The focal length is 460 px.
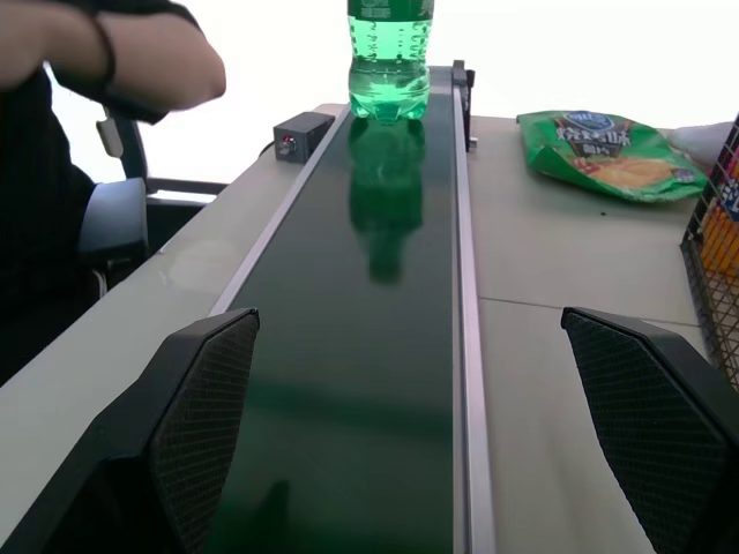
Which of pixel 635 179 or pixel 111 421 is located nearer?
pixel 111 421

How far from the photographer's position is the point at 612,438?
8.3 centimetres

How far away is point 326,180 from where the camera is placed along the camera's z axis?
0.867ft

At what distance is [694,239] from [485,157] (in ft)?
0.670

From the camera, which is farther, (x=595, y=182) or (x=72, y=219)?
(x=72, y=219)

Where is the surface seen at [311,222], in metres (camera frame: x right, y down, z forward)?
(-0.028, -0.028, 0.223)

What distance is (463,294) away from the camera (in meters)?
0.175

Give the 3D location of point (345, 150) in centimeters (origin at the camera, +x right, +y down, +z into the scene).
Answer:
(-1.5, -8.5, 30.2)

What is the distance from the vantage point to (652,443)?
71 mm

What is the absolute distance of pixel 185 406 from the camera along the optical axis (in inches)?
2.56

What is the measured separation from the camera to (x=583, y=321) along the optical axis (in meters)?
0.095

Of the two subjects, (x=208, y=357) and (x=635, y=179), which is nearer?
(x=208, y=357)

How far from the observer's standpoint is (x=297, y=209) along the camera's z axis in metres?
0.234

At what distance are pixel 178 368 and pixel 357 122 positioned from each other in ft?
1.026

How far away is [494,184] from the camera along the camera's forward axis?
1.332 ft

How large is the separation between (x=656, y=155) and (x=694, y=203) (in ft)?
0.202

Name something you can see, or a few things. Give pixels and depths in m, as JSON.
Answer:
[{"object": "green snack bag", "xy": [607, 149], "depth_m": 0.429}]

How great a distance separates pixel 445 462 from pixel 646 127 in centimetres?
46.0
